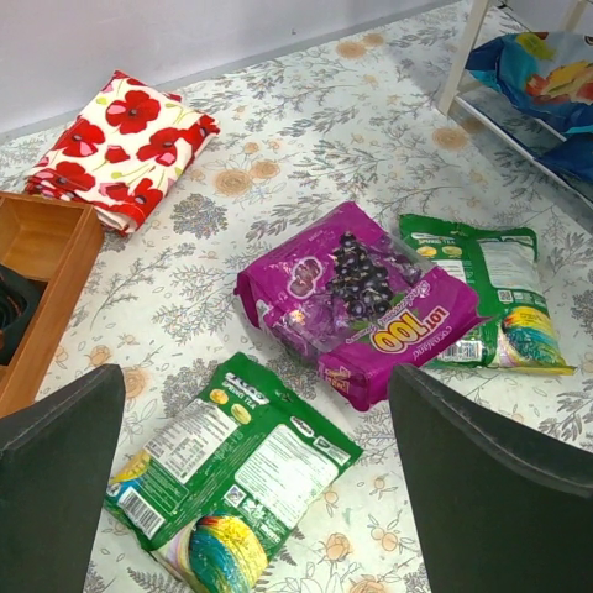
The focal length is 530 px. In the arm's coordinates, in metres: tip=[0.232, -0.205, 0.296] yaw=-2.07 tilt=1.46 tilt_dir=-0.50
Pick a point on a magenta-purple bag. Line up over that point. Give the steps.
Magenta-purple bag: at (360, 298)
Where the gripper would land: (255, 536)
Error right in the picture ≈ 0.083 m
Error up in the picture ≈ 0.176 m
Picture right, in the arm's axes = (cos(yaw), sin(yaw)) = (cos(-2.07), sin(-2.07)) = (-0.479, -0.878)
Picture up, in the arm's axes = (-sin(yaw), cos(yaw)) = (0.878, -0.479)
Move = error right × picture right + error up × picture up = 0.083 × (-0.479, -0.878) + 0.176 × (0.878, -0.479) = (0.115, -0.157) m
Target = tip + move = (0.232, -0.205) + (0.115, -0.157) = (0.347, -0.362) m
Length of the move = √(0.115² + (-0.157)²) = 0.195 m
Lined up to begin with (within 0.02 m)? 0.195 ≥ 0.02, so no
